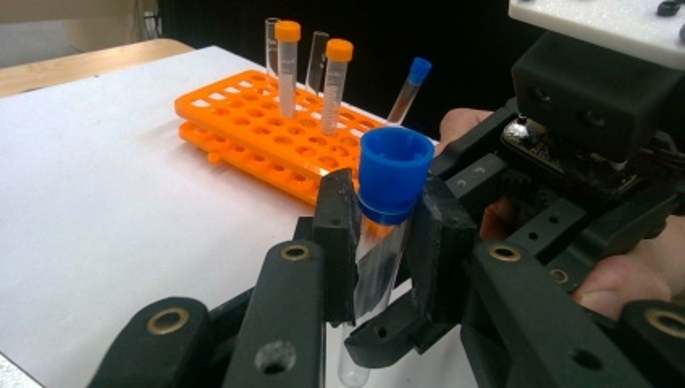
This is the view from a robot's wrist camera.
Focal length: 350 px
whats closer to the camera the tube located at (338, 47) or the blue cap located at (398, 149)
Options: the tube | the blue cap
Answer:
the blue cap
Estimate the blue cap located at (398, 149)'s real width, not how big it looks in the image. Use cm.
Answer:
1.6 cm
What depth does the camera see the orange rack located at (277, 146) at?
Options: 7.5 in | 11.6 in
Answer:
11.6 in
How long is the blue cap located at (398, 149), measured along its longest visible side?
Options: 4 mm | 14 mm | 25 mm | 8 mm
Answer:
25 mm
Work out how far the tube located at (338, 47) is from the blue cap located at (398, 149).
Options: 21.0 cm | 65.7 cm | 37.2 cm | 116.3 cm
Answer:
21.0 cm
